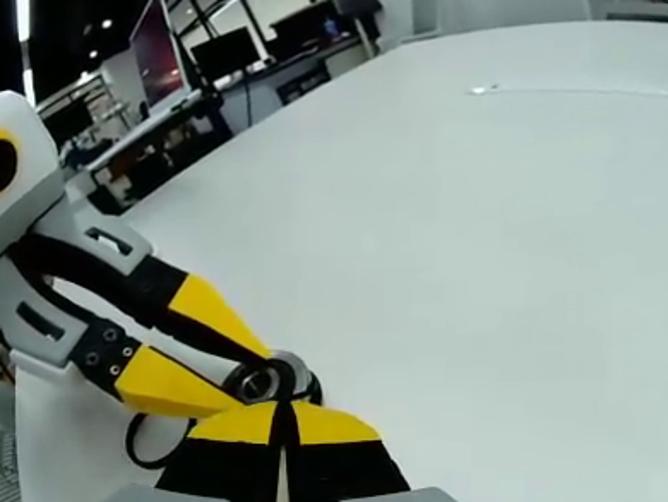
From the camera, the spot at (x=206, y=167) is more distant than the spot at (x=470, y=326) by 41.5 cm.
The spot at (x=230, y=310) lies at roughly 14.8 cm from the camera.
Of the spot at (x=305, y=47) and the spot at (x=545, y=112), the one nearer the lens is the spot at (x=545, y=112).
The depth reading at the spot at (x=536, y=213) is 19.2 cm.
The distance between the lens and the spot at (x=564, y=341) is 12.5 cm.
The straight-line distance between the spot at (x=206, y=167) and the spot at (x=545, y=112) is 50.5 cm.
